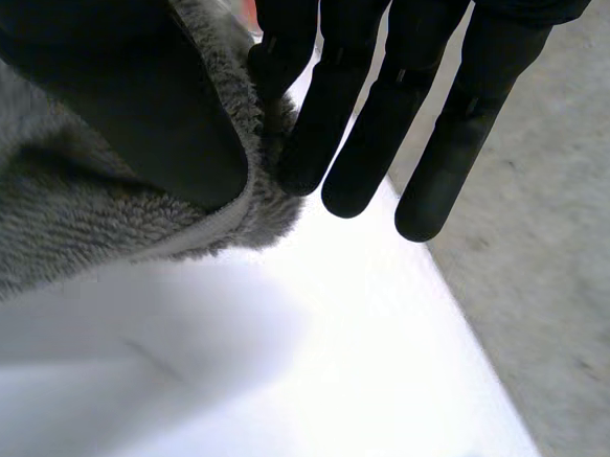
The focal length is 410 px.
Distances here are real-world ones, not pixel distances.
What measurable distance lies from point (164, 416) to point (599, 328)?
54.3 centimetres

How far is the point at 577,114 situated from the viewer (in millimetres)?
539

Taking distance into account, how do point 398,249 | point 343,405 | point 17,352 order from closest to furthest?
point 17,352
point 343,405
point 398,249

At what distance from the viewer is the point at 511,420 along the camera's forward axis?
55.2 cm

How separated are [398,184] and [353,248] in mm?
255

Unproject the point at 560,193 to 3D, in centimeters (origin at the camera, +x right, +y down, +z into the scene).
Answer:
(33.9, -4.6, 55.1)

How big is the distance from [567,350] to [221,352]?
1.620 ft

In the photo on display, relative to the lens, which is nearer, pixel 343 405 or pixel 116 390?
pixel 116 390

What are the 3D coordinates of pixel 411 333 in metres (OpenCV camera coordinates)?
(0.122, 0.120, 0.475)

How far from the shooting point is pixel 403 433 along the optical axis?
0.364m

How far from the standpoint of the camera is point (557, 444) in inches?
21.87

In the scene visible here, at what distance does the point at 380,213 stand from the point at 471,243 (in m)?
0.149

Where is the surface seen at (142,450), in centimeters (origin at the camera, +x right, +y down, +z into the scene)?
(-8.3, 11.3, 20.6)

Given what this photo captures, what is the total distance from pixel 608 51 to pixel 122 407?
64.6 centimetres

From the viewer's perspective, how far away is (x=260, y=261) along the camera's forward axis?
13.62 inches

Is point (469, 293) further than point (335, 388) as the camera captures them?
Yes

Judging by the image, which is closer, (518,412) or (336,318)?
(336,318)

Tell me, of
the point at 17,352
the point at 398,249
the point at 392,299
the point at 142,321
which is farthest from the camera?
the point at 398,249

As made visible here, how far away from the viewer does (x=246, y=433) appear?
25.4cm

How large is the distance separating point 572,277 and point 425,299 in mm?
193

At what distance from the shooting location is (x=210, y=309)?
0.933ft

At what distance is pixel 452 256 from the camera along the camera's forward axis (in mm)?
637

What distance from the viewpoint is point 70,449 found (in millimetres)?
185
